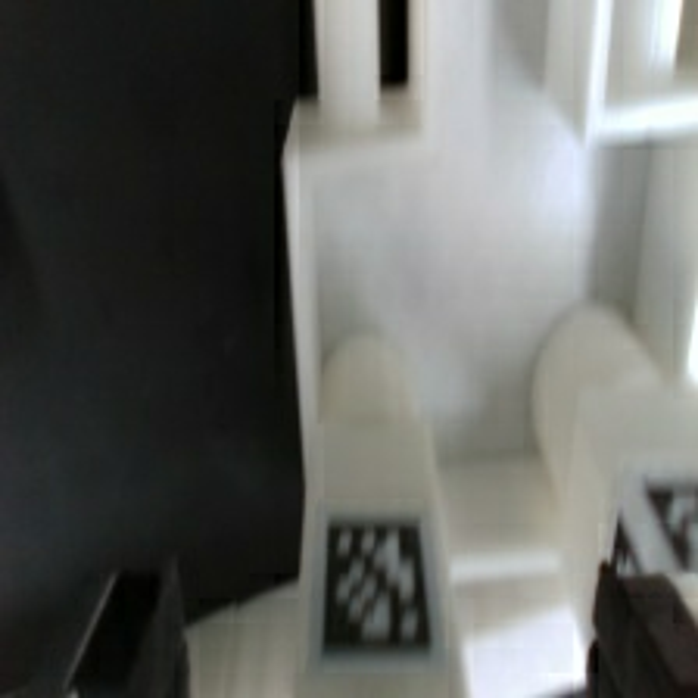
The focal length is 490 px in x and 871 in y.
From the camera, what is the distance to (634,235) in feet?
0.482

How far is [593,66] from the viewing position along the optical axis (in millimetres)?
110

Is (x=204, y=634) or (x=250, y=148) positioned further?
(x=204, y=634)

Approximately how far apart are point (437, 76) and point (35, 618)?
17.8 centimetres

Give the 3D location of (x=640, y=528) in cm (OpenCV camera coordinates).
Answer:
(6.1, 2.2, 10.6)

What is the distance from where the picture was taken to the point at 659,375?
13.5 centimetres

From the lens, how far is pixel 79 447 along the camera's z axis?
164mm

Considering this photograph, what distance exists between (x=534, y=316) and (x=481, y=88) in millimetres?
44

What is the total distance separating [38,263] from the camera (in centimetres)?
14.7

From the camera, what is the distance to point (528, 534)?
15.0cm

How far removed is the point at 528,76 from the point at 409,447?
2.60 inches

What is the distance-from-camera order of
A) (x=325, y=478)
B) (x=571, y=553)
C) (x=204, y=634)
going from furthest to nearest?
(x=204, y=634) > (x=571, y=553) > (x=325, y=478)

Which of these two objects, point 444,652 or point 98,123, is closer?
point 444,652

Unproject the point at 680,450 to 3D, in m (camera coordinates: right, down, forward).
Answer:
(0.076, 0.014, 0.115)

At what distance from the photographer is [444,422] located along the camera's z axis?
0.163 meters

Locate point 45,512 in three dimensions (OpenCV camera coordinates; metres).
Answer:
(-0.106, 0.033, 0.170)

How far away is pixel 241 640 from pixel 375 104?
0.115 meters

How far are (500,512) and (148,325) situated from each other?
115 millimetres

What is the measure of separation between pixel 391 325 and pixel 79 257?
0.094 metres

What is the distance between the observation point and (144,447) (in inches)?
6.47

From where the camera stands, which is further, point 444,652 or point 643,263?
point 643,263

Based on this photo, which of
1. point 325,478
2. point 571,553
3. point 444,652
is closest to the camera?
point 444,652

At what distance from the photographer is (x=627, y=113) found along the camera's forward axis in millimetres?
113
